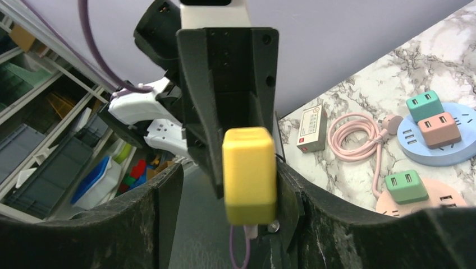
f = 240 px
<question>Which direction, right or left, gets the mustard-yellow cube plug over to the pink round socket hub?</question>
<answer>right</answer>
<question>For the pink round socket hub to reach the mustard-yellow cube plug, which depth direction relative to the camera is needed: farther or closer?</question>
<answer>closer</answer>
